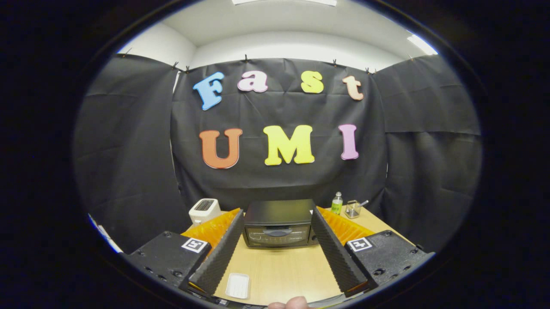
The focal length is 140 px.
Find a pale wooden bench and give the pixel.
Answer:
(279, 270)

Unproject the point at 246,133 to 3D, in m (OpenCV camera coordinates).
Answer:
(-0.226, -0.216, 0.952)

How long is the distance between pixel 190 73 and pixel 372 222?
188.5cm

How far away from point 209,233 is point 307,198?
94.2cm

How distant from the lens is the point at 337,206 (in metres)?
0.676

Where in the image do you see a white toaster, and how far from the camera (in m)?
(204, 210), 0.583 m

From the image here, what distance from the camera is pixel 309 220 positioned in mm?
473

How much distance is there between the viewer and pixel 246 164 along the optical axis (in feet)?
3.101

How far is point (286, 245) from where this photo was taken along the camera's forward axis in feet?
1.581

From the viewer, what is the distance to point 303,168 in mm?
969

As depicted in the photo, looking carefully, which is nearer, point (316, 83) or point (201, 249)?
point (201, 249)

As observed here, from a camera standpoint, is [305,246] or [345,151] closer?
[305,246]

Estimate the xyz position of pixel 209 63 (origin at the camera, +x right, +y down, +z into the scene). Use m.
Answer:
(-0.636, -1.010, 0.860)

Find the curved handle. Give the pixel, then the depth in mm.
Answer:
(277,232), 433 mm

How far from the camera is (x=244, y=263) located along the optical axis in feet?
1.279

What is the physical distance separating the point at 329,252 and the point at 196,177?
1.042 meters

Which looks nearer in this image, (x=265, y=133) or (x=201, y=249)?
(x=201, y=249)

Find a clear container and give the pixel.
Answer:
[353,209]

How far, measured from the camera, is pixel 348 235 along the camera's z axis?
81 mm

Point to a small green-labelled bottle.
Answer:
[337, 203]

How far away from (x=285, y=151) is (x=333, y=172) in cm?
38.8

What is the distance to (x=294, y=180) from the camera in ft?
3.134
